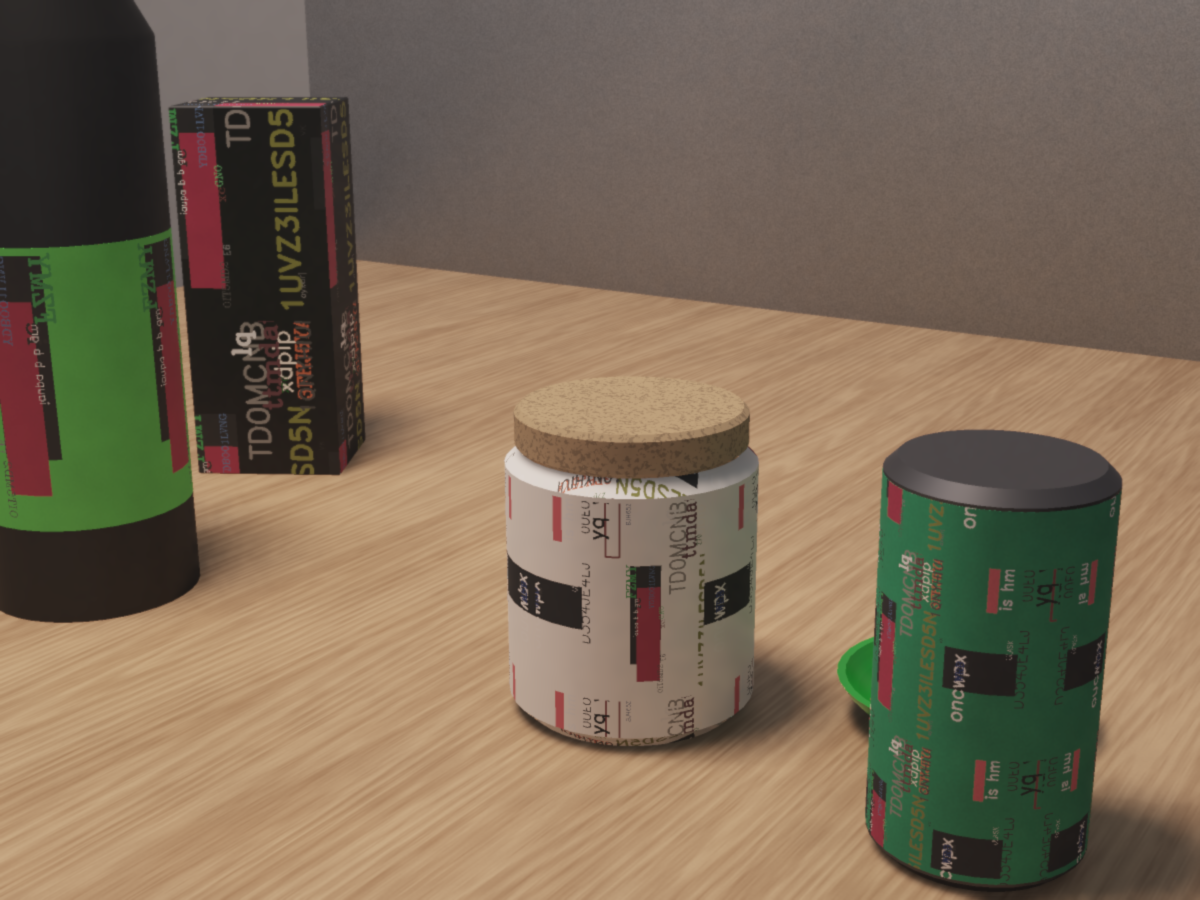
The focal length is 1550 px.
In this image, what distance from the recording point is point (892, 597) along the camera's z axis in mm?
439

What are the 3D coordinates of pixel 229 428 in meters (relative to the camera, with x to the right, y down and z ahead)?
(-0.197, -0.011, 0.823)

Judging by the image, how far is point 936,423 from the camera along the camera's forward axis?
3.019ft

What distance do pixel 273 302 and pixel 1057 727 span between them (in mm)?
500

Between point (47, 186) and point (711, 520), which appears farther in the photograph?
point (47, 186)

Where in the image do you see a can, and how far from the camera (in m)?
[989, 655], 0.421 m

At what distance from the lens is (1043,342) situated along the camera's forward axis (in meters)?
1.124

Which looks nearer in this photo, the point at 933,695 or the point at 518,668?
the point at 933,695

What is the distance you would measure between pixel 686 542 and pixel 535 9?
0.887m

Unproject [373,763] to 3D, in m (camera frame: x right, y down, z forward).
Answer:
(-0.076, 0.106, 0.522)

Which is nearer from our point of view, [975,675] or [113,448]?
[975,675]

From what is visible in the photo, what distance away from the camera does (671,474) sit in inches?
19.86

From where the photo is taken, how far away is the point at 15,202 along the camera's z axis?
0.588 m

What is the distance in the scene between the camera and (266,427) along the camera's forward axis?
82.2cm

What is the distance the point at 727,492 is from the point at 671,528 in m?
0.024

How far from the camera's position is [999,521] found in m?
0.410

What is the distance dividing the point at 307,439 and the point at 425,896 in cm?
41.4

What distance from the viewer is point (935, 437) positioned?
0.458 metres
